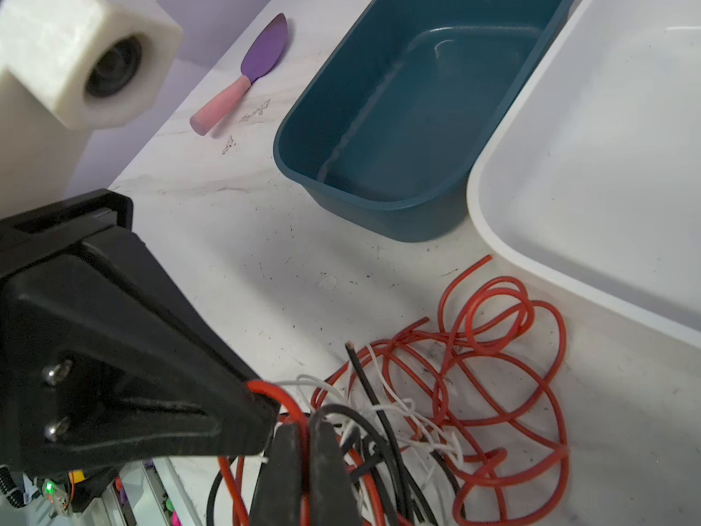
Tell me the distance between the camera and the spot at pixel (440, 214). [cm] Format: JSON
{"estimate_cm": 24.0}
How far does the spot at pixel (79, 387) lie from the point of view of this shot? [cm] Format: JSON
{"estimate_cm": 10.3}
How far from the camera would you say the spot at pixel (178, 193) is? [cm] Format: JSON
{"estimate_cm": 42.1}
How far does the camera sit from the spot at pixel (258, 434)? [cm] Format: JSON
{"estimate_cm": 10.9}
Under 27 cm from the camera, the spot at pixel (482, 461)? Format: JSON
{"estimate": true}
Does the spot at pixel (670, 390) appear closer to the camera than the spot at pixel (411, 101) in this picture? Format: JSON
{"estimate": true}
